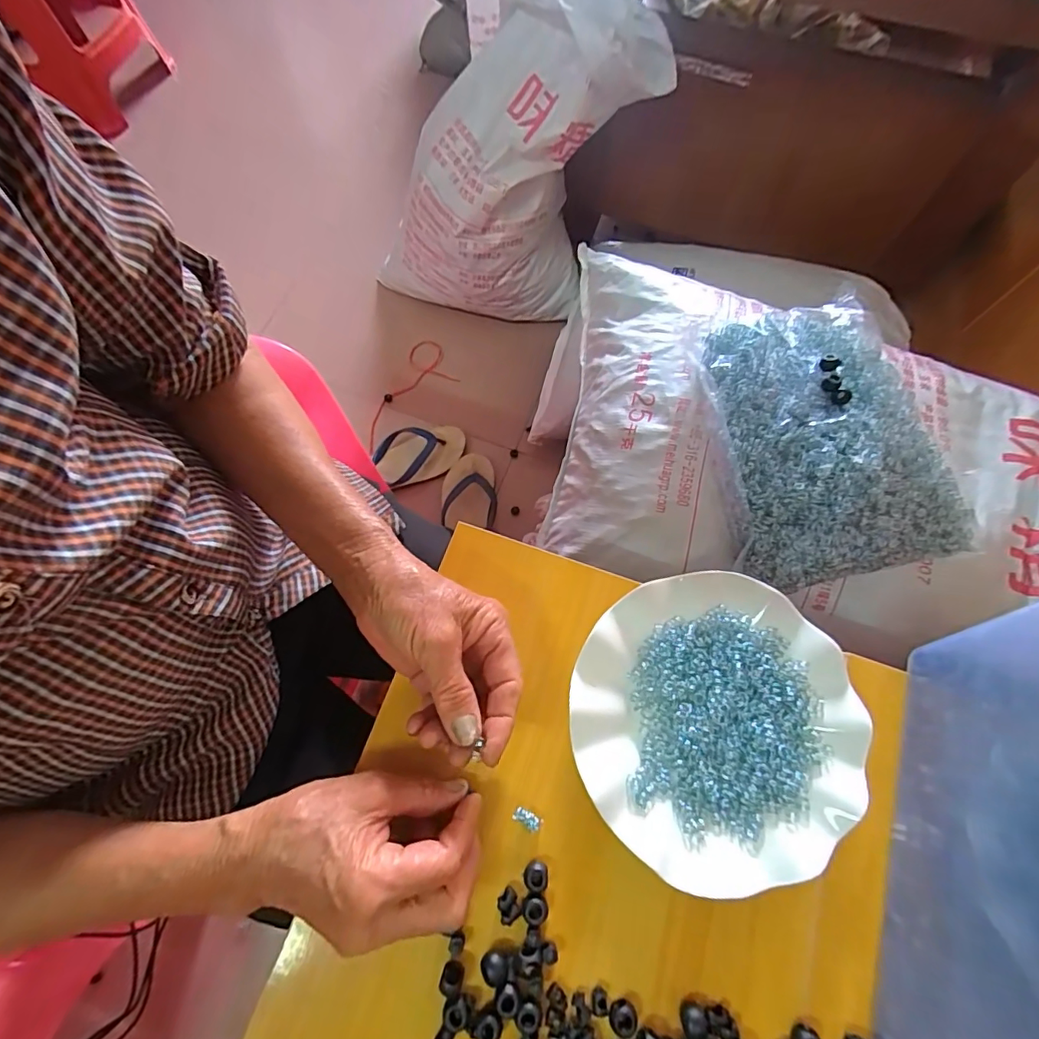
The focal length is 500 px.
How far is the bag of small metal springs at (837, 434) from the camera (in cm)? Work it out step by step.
Opposite edges: (792, 310), (857, 575)
Actual span ≈ 25.4 cm
Span in pixels = √((857 - 792)² + (575 - 310)²) = 273 px
Depth = focal length · actual span / span in pixels = 500 · 25.4 / 273 = 46.5 cm
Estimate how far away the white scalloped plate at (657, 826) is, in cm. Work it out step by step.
Opposite edges: (721, 571), (721, 899)
Actual span ≈ 21.7 cm
Span in pixels = 899 - 571 = 328 px
Depth = focal length · actual span / span in pixels = 500 · 21.7 / 328 = 33.1 cm
